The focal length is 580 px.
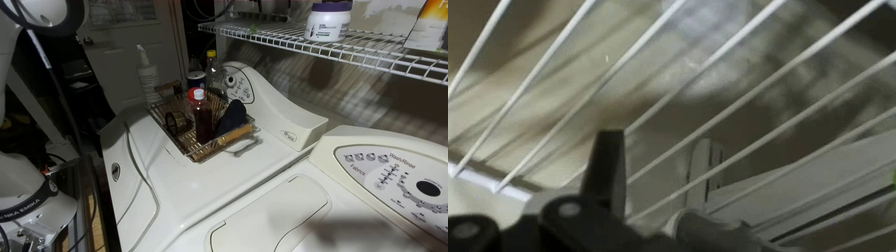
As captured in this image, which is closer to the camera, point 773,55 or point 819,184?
point 819,184

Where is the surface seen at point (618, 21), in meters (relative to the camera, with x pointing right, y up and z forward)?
(-0.047, 0.093, 0.509)

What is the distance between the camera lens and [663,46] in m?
0.524

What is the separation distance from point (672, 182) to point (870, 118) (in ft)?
1.097

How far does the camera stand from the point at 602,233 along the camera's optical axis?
109mm

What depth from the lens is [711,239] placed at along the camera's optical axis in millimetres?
319

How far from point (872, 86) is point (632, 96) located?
35.7cm

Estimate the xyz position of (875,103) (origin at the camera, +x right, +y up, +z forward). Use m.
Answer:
(0.245, 0.027, 0.700)

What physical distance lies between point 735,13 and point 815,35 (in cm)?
12.2

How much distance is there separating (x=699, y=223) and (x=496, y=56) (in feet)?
0.674

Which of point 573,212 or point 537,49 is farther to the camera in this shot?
point 537,49

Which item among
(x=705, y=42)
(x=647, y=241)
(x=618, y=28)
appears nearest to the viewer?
(x=647, y=241)

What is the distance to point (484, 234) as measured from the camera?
108 millimetres

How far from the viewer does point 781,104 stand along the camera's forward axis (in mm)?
598

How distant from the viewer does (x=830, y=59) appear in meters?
0.668

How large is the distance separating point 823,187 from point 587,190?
19.0 centimetres

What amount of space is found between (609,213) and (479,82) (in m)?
0.317

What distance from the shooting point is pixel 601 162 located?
0.453 ft

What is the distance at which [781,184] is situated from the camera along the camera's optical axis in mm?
297

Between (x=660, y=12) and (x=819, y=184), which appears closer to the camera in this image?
(x=819, y=184)

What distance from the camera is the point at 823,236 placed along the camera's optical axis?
0.336 meters

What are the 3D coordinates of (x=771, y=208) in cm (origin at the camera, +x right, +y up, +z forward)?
(5.3, -4.4, 31.6)

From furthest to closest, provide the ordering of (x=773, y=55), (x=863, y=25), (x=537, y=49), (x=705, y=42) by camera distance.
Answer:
1. (x=863, y=25)
2. (x=773, y=55)
3. (x=705, y=42)
4. (x=537, y=49)
